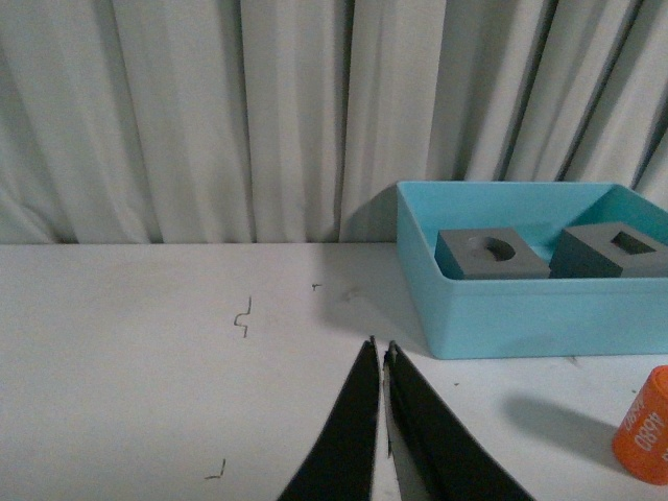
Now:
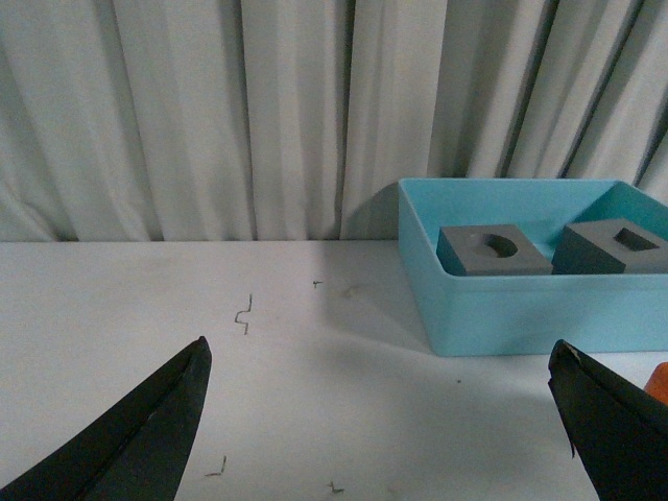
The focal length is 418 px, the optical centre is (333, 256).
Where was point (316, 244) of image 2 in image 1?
[315, 247]
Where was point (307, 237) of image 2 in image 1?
[306, 239]
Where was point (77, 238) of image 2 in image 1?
[76, 240]
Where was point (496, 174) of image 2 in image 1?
[495, 176]
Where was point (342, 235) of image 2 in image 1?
[341, 237]
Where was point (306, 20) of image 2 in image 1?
[305, 24]
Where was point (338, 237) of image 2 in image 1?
[337, 240]
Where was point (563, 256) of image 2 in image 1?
[560, 259]
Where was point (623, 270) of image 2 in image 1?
[620, 274]
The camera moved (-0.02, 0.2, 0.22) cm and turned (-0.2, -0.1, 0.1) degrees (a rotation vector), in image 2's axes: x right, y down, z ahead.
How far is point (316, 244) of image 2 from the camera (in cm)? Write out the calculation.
Same point in image 1: (315, 247)
Lens distortion: small
Corrected for the turn = (315, 247) rotated by (0.2, 0.1, -0.1) degrees = (316, 246)
Parallax in y = 246 − 244 = 2 px, too small to triangulate
Depth ≈ 60.8 cm
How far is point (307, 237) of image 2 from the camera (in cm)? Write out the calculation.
Same point in image 1: (306, 239)
Lens distortion: small
Corrected for the turn = (306, 239) rotated by (0.2, 0.1, -0.1) degrees = (307, 238)
Parallax in y = 238 − 237 = 1 px, too small to triangulate
Depth ≈ 62.0 cm
